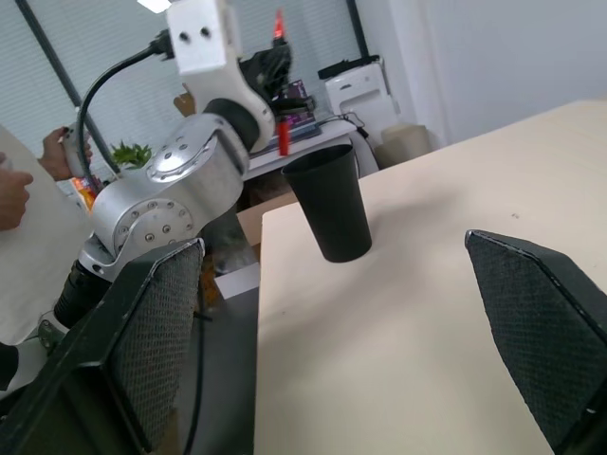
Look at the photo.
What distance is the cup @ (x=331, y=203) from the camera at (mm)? Roughly 383 mm
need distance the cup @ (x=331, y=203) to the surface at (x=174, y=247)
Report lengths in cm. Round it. Roughly 31 cm
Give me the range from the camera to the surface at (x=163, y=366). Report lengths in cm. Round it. Roughly 7 cm
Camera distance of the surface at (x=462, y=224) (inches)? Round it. Roughly 16 in
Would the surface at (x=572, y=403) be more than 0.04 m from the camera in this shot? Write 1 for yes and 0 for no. 1
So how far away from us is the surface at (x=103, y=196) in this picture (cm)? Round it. Roughly 24 cm
